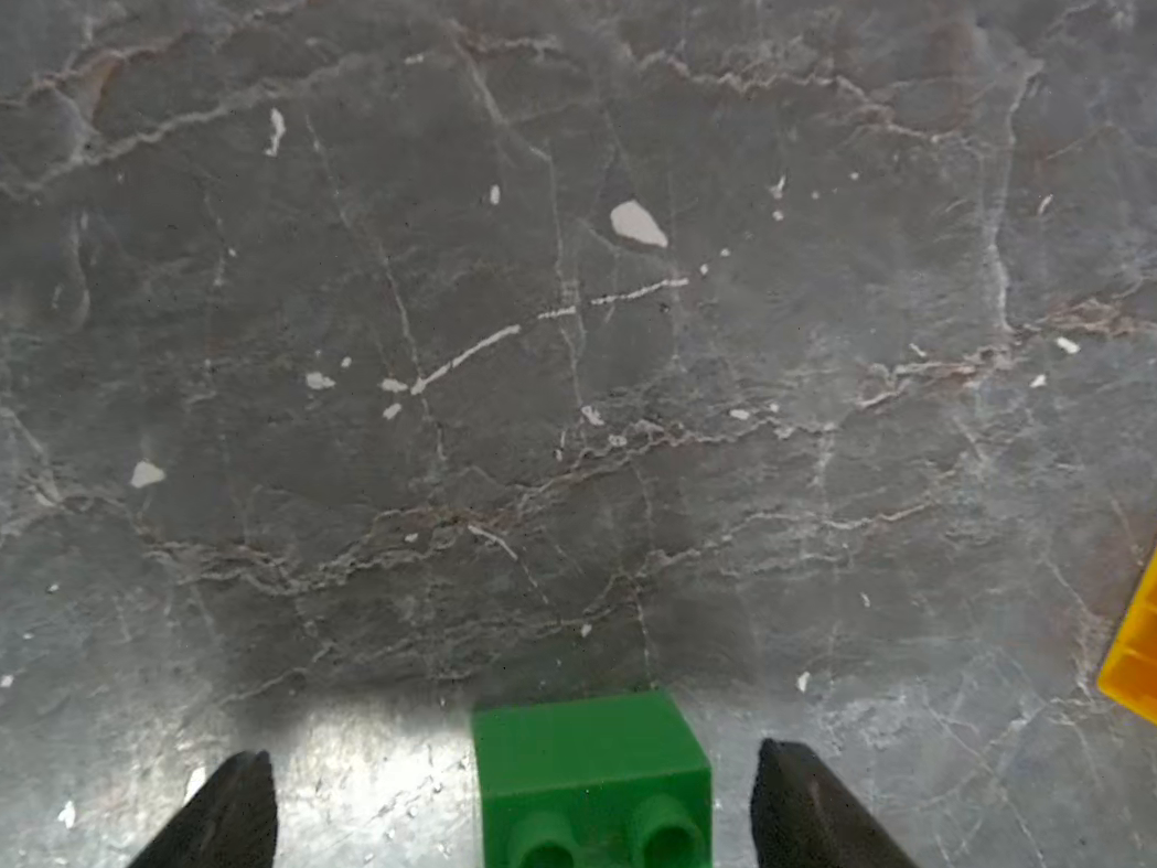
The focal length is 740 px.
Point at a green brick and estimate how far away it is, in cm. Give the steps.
Location: (596, 771)
Endpoints: (483, 865), (711, 853)
Size in pixels = √((711 - 483)² + (865 - 853)²) = 228 px
Actual size ≈ 2.8 cm
Depth = focal length · actual size / size in pixels = 740 · 2.8 / 228 = 9.1 cm
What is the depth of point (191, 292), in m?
0.100
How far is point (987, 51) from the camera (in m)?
0.112
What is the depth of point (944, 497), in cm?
12.0
